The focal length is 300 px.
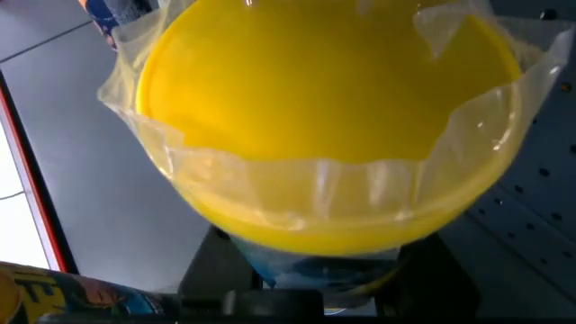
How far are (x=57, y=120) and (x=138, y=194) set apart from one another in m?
0.154

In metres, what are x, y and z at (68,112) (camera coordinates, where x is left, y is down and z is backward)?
(0.248, -0.057, -0.339)

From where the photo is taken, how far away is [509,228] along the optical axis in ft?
0.713

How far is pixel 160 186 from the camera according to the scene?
0.921ft

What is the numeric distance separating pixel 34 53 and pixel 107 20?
19.8 centimetres

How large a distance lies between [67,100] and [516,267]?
477 mm

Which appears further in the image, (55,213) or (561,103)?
(55,213)

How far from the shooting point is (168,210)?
268 mm

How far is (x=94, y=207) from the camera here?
27.3 cm

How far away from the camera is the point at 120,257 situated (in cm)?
24.8

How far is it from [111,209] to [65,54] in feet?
0.861

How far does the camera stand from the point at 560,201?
17.4cm

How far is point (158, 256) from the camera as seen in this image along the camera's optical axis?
0.246m

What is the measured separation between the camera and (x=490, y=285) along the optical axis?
0.737ft

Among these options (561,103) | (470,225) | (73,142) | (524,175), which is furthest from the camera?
(73,142)

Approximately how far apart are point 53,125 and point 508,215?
1.452ft

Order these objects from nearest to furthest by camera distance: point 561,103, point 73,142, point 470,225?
point 561,103, point 470,225, point 73,142

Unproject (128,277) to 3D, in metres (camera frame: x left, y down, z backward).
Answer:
(0.127, 0.093, -0.239)

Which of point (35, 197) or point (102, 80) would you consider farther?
point (102, 80)

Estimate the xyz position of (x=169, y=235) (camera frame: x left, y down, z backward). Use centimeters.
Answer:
(10.0, 6.3, -25.6)

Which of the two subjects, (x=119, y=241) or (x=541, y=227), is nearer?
(x=541, y=227)

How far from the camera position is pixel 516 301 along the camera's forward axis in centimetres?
21.8

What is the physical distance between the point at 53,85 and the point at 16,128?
0.225 ft
